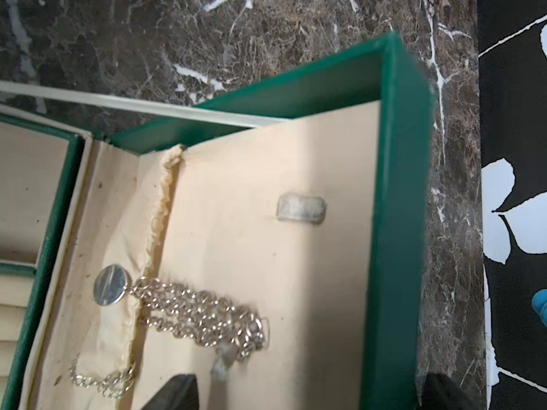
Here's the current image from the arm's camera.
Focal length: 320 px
gripper advance needed to reach the box at (232,236) (millimeters) ... 39
L/R offset from the fingertips to the box at (232,236) (millimeters; positive means right) ... -28
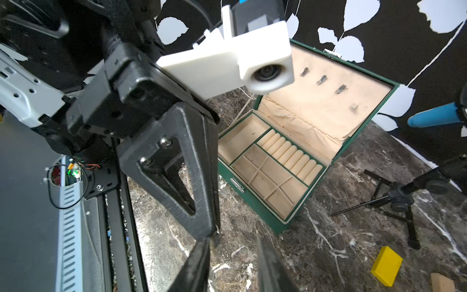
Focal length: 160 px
gripper advance needed to reach the yellow block at (388,262) (millimeters) ... 125
L/R offset from the fingertips to the lid at (320,107) (millimeters; count right as positive) ... 178
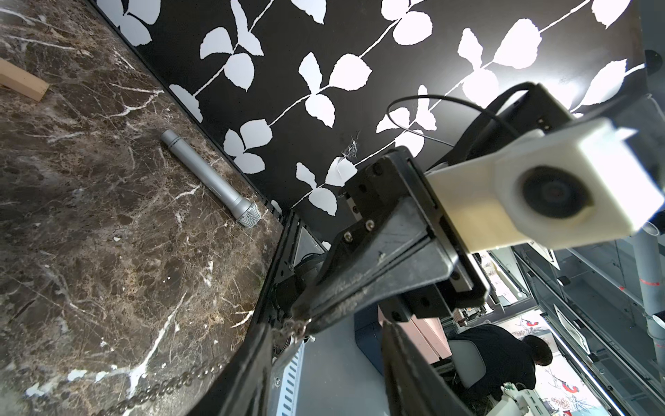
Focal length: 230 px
gripper advance needed to reach the silver microphone at (243,208) (millimeters) ... 362
L/R offset from the fingertips to the silver microphone at (243,208) (millimeters; use signs: + is right) ... -171
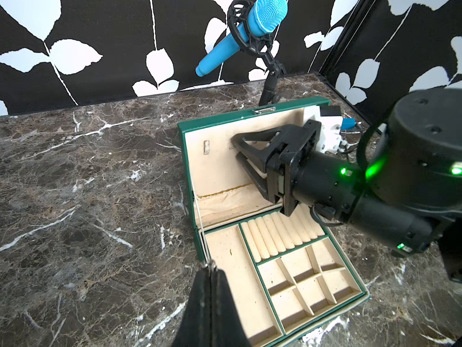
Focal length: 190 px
gripper advance needed to reach the box at (295,282) (millimeters) ... 132
L/R offset from the fingertips to the blue microphone at (268,11) (millimeters; use signs: + is right) ... 88
